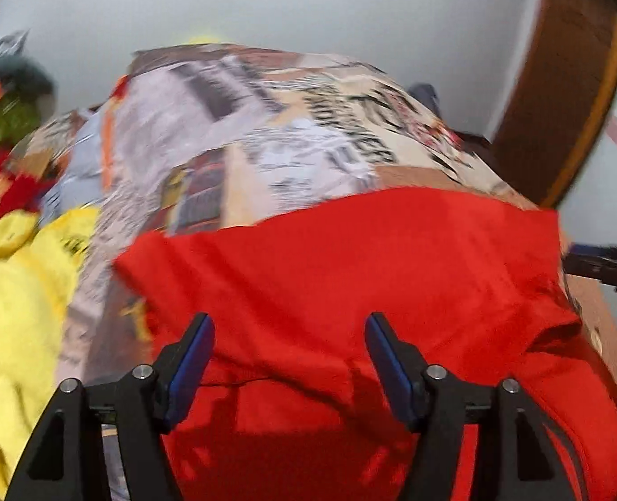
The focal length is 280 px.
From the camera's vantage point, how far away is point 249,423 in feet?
0.50

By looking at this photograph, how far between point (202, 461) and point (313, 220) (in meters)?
0.21

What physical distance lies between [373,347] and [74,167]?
48.1cm

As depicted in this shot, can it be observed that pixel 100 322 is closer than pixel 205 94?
Yes

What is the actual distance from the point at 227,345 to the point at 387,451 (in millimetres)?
128

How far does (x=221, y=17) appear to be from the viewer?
0.87 meters

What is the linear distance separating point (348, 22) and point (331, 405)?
153.7cm

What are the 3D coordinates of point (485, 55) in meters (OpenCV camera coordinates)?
(1.255, -1.326, 1.223)

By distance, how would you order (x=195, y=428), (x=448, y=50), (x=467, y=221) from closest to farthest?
(x=195, y=428) < (x=467, y=221) < (x=448, y=50)

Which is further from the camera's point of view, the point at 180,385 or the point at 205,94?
the point at 205,94

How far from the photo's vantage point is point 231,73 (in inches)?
17.87

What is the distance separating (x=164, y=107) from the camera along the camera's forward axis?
14.35 inches

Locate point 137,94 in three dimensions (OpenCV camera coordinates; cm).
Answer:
(-29.2, -27.1, 35.0)

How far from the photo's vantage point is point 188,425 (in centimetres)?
14.8

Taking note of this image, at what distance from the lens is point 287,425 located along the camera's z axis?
0.491 feet

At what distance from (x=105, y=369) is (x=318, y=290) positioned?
0.18 metres

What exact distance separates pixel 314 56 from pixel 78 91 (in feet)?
4.22

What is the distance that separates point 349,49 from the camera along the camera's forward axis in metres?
1.16

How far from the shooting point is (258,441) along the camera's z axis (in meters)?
0.14

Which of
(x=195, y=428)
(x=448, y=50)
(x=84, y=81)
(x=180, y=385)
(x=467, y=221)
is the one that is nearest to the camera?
(x=180, y=385)

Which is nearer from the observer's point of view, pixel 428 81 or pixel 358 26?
pixel 358 26

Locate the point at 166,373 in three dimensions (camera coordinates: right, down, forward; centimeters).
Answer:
(-4.4, 3.9, 7.2)

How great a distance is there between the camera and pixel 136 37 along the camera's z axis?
797mm
